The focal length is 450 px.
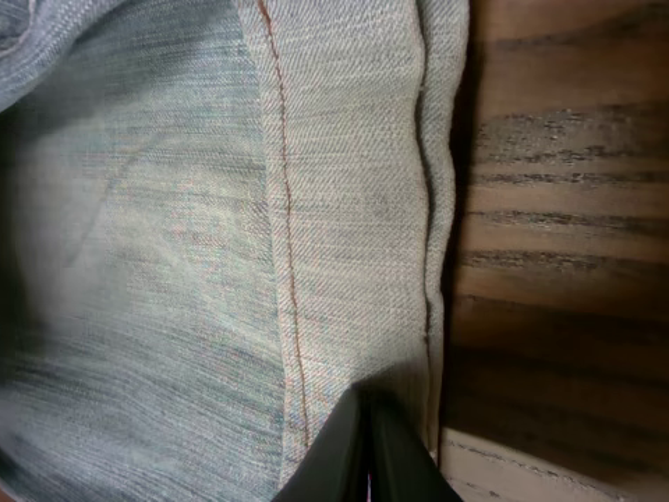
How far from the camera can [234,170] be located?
102 millimetres

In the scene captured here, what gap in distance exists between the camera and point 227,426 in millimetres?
125

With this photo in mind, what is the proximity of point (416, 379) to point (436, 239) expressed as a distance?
1.16 inches

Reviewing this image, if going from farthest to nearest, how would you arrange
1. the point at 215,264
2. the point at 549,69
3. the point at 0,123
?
the point at 0,123 → the point at 215,264 → the point at 549,69

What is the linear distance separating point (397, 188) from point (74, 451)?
0.17 metres

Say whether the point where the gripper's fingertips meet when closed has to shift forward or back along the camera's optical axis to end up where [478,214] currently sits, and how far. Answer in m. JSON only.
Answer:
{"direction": "back", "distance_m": 0.017}

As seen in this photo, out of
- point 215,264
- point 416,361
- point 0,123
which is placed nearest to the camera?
point 416,361

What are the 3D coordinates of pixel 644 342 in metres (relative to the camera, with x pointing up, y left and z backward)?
(-0.015, -0.050, -0.069)

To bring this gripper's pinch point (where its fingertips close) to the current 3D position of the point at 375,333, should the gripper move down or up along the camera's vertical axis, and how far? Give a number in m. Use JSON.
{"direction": "up", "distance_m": 0.018}

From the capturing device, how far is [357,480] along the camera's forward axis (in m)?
0.07

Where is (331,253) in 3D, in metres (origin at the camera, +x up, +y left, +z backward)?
(0.000, 0.001, -0.091)

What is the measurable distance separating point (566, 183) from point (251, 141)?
62 millimetres

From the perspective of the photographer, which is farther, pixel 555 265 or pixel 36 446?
pixel 36 446

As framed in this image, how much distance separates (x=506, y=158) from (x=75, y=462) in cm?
18.5

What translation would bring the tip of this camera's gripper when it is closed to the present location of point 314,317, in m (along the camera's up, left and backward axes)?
(0.020, 0.011, -0.003)

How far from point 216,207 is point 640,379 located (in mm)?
91

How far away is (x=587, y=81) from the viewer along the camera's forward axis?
0.06 metres

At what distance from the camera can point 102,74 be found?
0.381 feet

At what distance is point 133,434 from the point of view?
151 mm

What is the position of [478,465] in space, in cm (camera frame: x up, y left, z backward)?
(-4.5, -3.0, -9.2)

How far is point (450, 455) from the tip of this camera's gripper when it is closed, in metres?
0.02

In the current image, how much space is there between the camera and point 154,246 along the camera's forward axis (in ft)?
0.41

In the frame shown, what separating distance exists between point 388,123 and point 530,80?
24 millimetres

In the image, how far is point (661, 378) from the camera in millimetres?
69

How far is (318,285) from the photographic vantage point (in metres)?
0.10

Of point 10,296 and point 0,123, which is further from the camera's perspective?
point 10,296

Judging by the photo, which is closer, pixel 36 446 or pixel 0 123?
pixel 0 123
